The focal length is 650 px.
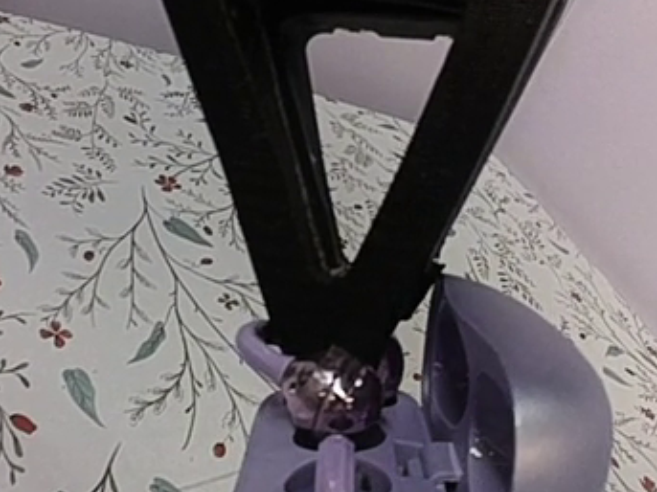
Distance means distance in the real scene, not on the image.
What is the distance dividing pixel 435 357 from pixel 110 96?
44.3cm

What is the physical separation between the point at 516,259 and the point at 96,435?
423 mm

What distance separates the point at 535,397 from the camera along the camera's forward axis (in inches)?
2.45

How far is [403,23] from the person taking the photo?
101mm

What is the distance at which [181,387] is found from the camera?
291 millimetres

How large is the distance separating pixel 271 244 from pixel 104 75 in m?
0.465

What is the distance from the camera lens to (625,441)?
1.352 feet

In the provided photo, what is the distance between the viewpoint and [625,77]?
67.7cm

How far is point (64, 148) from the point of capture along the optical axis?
39.8cm

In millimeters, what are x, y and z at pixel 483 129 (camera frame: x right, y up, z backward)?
(21, 15, -84)

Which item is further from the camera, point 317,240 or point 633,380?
point 633,380

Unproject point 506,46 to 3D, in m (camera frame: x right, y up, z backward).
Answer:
(0.023, 0.025, -0.079)

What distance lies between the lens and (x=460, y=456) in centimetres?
7.9

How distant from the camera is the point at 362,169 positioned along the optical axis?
581 millimetres

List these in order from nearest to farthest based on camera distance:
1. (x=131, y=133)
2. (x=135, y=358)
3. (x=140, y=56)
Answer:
(x=135, y=358) → (x=131, y=133) → (x=140, y=56)

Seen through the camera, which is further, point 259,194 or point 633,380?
point 633,380

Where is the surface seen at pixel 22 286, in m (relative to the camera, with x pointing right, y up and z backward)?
(-0.147, -0.021, -0.291)

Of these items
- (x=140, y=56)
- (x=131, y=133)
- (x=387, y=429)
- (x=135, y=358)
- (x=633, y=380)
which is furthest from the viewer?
(x=140, y=56)

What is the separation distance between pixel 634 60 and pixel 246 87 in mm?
705

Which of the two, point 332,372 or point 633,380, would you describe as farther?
point 633,380

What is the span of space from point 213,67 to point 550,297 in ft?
1.644

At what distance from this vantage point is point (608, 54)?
2.298ft

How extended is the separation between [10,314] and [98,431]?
0.072 m
